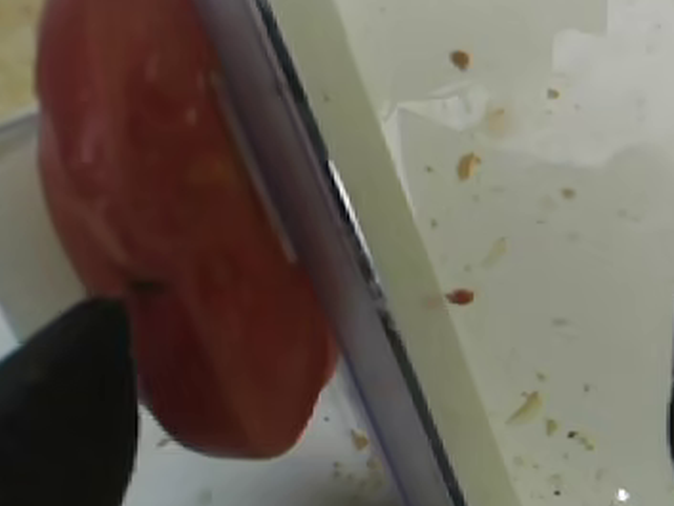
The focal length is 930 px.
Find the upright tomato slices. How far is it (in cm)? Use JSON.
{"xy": [168, 230], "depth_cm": 14.0}
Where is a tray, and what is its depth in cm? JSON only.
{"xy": [550, 115], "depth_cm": 19.5}
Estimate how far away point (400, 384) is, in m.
0.21
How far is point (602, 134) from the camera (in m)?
0.20
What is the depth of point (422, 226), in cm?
20.3
